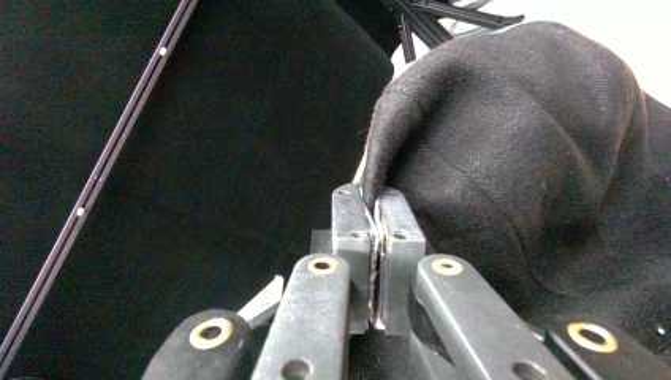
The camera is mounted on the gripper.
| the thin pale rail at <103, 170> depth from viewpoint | 1.006 m. |
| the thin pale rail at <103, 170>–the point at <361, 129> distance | 0.952 m. |
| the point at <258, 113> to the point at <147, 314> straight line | 0.801 m. |
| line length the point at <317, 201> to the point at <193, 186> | 0.491 m. |
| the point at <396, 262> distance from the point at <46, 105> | 1.186 m. |
